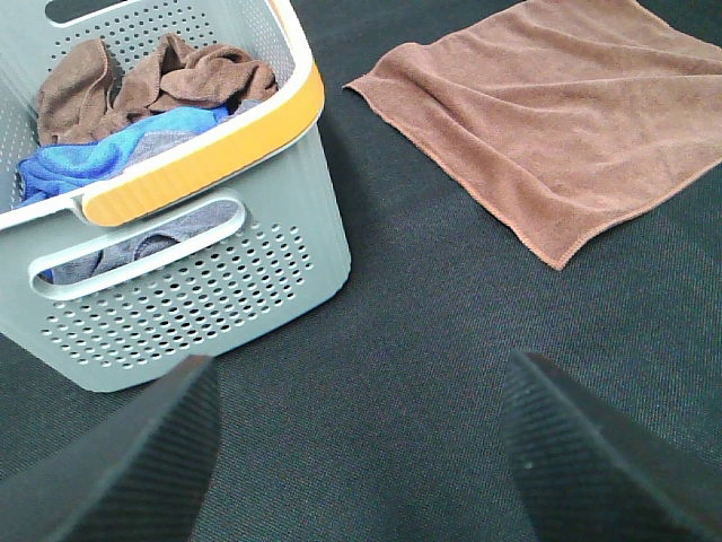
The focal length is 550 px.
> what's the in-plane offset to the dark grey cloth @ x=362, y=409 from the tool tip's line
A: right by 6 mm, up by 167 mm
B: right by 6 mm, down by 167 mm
B
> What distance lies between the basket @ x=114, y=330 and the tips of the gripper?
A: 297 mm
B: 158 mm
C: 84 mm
A
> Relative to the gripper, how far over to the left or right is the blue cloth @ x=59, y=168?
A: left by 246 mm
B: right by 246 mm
A
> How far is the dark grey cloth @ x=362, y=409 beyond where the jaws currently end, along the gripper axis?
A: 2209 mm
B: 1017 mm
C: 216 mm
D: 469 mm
C
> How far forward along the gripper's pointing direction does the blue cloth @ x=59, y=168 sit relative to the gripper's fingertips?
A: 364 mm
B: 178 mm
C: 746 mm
A
